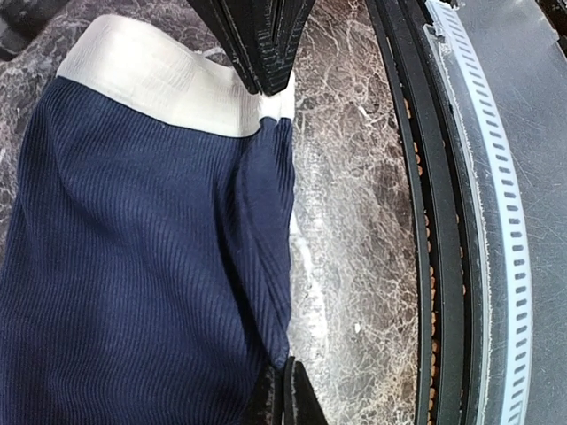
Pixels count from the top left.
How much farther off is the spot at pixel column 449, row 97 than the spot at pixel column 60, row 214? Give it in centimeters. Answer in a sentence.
The depth offset of the spot at pixel column 449, row 97 relative to the spot at pixel column 60, row 214 is 9.1 cm.
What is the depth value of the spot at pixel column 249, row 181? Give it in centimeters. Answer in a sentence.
The camera is separated from the spot at pixel column 249, row 181 by 14.0 cm.
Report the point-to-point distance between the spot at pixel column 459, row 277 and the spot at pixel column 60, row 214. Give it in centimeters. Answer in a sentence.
From the spot at pixel column 459, row 277 to the spot at pixel column 60, row 214 it is 23.3 cm.
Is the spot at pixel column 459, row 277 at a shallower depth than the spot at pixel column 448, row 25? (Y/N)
Y
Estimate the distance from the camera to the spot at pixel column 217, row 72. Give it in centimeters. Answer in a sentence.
The depth of the spot at pixel column 217, row 72 is 15.0 cm.
